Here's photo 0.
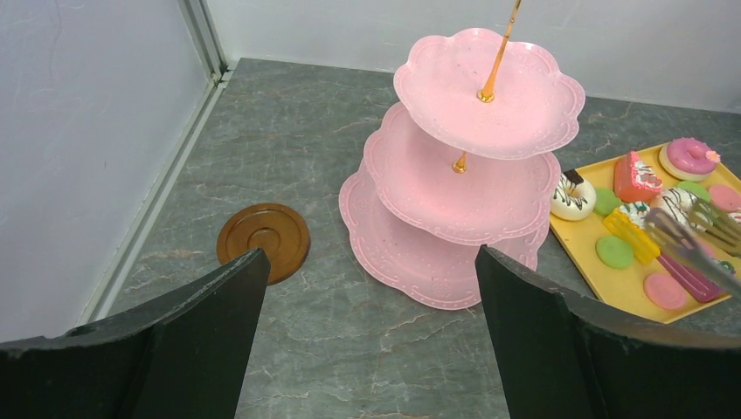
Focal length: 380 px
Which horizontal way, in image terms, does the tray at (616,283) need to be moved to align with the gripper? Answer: Left.
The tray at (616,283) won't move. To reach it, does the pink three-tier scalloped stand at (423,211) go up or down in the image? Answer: Down.
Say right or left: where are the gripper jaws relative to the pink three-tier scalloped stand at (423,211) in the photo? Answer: Left.
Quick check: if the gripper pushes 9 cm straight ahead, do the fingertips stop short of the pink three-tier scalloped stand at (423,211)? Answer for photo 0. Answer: Yes.
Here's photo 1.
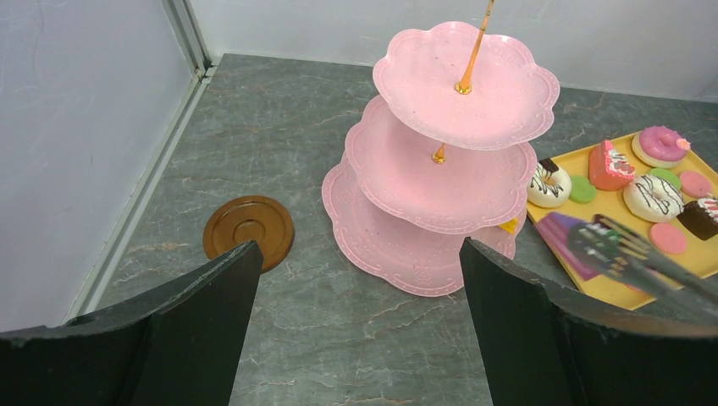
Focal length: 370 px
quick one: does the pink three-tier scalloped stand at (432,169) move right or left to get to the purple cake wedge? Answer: Right.
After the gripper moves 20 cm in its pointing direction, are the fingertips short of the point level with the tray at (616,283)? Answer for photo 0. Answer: No.
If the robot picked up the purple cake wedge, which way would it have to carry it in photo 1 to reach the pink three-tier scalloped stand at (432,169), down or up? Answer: Up.
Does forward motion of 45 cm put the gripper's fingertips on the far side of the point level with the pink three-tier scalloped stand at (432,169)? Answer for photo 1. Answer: Yes.
